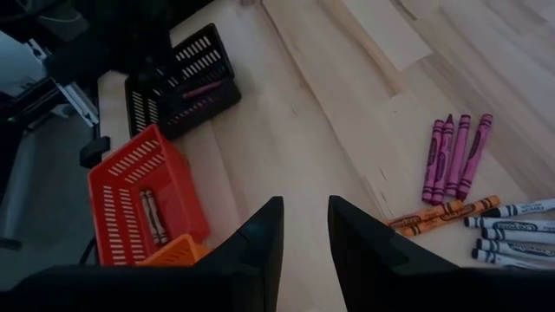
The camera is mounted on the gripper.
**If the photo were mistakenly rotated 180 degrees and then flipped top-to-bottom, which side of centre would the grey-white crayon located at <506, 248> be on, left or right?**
Left.

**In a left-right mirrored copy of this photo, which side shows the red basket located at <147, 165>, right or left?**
Right.

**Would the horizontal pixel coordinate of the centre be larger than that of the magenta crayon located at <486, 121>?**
No.

